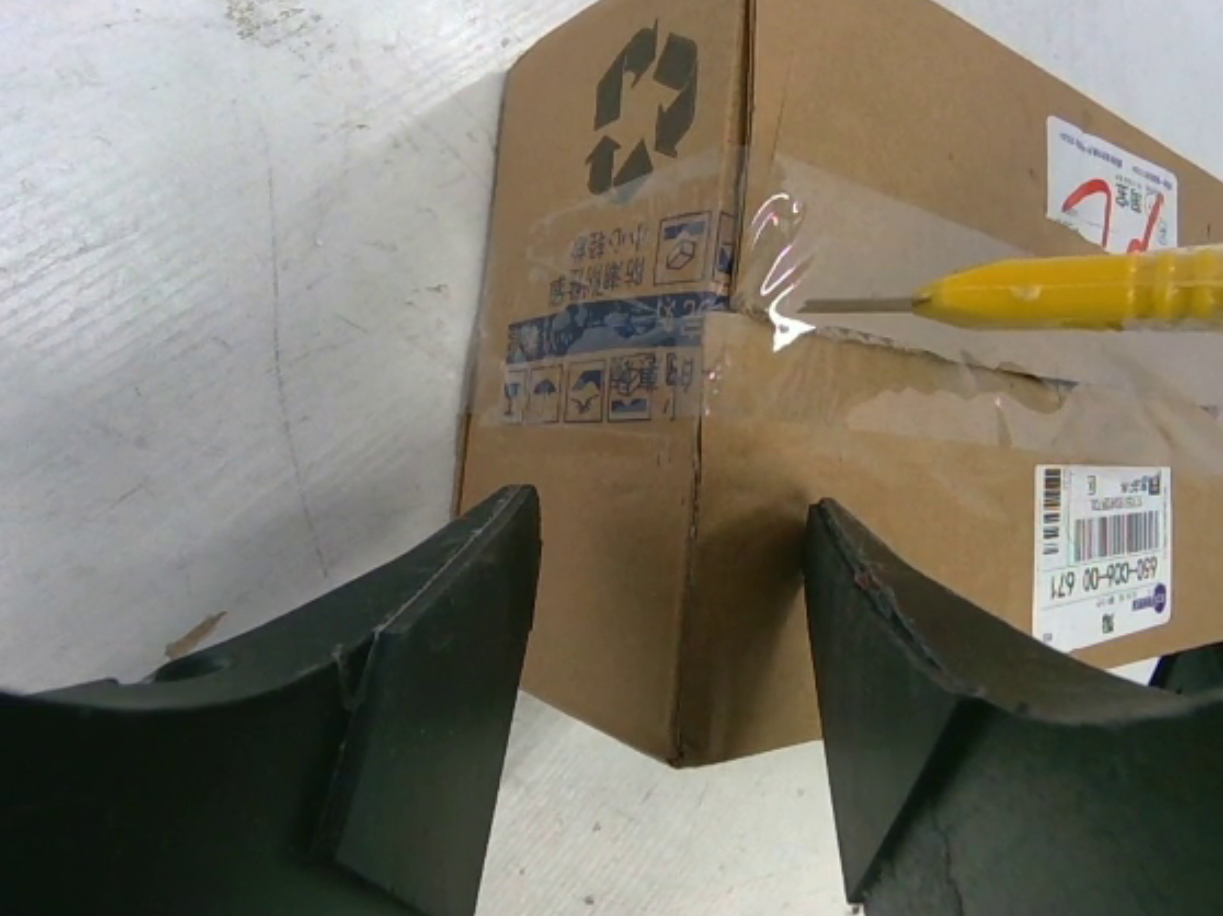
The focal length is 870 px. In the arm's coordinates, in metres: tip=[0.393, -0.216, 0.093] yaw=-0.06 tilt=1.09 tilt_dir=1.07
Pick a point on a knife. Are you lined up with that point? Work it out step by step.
Knife: pixel (1162, 285)
Going straight down, the gripper lands at: (667, 514)
Error right in the picture ≈ 0.011 m
Error up in the picture ≈ 0.030 m
Picture right, in the arm's axes = (cos(yaw), sin(yaw)) = (cos(-0.06), sin(-0.06)) = (0.998, -0.060)
Picture up, in the arm's axes = (-sin(yaw), cos(yaw)) = (0.060, 0.998)
Move = error right * picture right + error up * picture up = 0.011 * (0.998, -0.060) + 0.030 * (0.060, 0.998) = (0.013, 0.029) m
Target = tip + move = (0.393, -0.216) + (0.013, 0.029) = (0.406, -0.187) m
Distance to move = sqrt(0.013^2 + 0.029^2) = 0.032 m
Lined up (within 0.02 m)? 0.032 >= 0.02, so no
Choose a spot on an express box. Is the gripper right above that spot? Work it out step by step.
Express box: pixel (877, 384)
Going straight down, the gripper lands at: (667, 514)
Error right in the picture ≈ 0.038 m
Error up in the picture ≈ 0.023 m
Picture right, in the arm's axes = (cos(yaw), sin(yaw)) = (cos(-0.06), sin(-0.06)) = (0.998, -0.060)
Picture up, in the arm's axes = (-sin(yaw), cos(yaw)) = (0.060, 0.998)
Move = error right * picture right + error up * picture up = 0.038 * (0.998, -0.060) + 0.023 * (0.060, 0.998) = (0.039, 0.021) m
Target = tip + move = (0.393, -0.216) + (0.039, 0.021) = (0.432, -0.195) m
Distance to move = sqrt(0.039^2 + 0.021^2) = 0.044 m
Lined up (within 0.02 m)? 0.044 >= 0.02, so no
